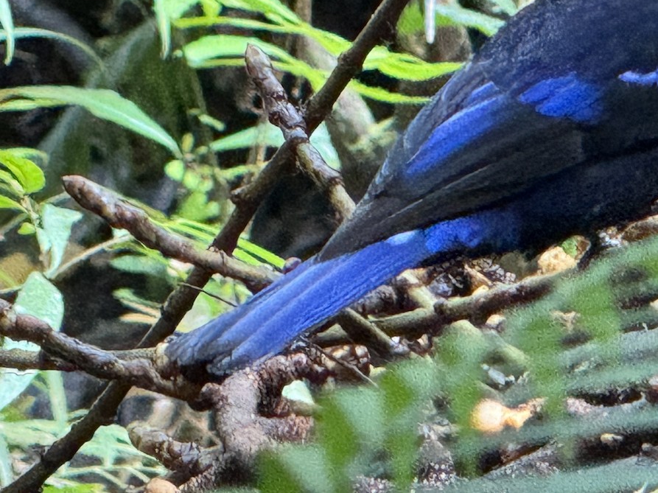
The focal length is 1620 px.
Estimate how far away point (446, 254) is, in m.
0.519
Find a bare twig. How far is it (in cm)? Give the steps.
Position in the image: (159, 233)
Endpoints: (62, 179), (265, 285)
Span in the image = sqrt((265 - 62)^2 + (285 - 179)^2) = 229 px
Physical span ≈ 6.1 cm
Depth = focal length * physical span / span in the image = 1620 * 6.1 / 229 = 43.2 cm
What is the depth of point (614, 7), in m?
0.576
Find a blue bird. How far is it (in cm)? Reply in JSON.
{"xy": [547, 117], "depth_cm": 53.9}
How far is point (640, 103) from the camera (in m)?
0.553
